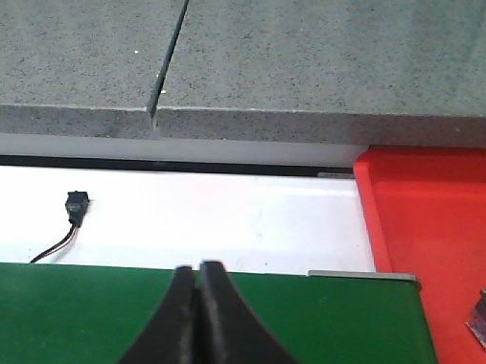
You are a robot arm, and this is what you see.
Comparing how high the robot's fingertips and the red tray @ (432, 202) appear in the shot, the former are lower.
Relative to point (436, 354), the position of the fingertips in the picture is higher.
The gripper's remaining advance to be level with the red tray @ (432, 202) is 34.6 centimeters.
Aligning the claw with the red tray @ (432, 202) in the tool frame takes 23.7 centimeters right and 12.8 centimeters down.
